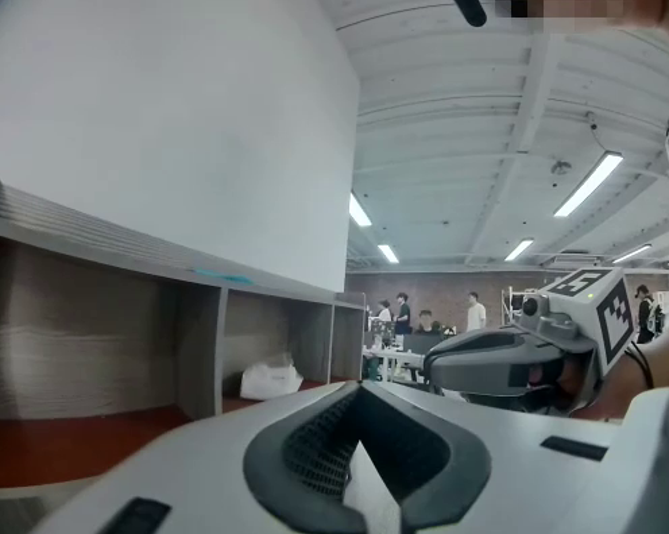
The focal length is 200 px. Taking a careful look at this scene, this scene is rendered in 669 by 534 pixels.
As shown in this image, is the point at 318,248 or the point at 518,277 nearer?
the point at 318,248

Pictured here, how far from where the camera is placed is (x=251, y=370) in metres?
0.38

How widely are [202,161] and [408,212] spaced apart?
3.27m

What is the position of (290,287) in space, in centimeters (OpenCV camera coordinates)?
(-12.3, 5.8, 56.6)

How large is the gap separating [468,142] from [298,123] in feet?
6.32

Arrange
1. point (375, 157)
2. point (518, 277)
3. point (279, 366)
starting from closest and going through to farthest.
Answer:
point (279, 366) < point (375, 157) < point (518, 277)

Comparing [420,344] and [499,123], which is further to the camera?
[420,344]

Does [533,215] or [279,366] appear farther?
[533,215]

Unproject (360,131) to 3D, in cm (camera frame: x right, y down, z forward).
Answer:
(23.2, -133.3, 178.7)

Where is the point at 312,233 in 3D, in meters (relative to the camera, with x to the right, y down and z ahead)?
(-0.076, -0.112, 0.687)

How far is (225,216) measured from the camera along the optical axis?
0.39m

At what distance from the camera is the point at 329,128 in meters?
0.81

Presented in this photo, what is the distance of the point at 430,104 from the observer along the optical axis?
1.34 metres

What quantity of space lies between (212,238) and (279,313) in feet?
0.85

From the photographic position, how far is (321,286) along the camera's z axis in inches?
28.80

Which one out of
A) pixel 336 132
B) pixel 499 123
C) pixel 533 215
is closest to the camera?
pixel 336 132

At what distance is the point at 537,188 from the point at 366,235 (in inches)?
114.33

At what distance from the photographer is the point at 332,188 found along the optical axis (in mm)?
835

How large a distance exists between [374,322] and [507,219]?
2.93 m

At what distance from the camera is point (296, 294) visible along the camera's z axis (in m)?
0.39

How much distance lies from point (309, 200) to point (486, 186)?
2.69 meters

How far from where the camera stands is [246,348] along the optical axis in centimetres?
42.4

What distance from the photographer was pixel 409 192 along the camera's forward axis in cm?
265.5
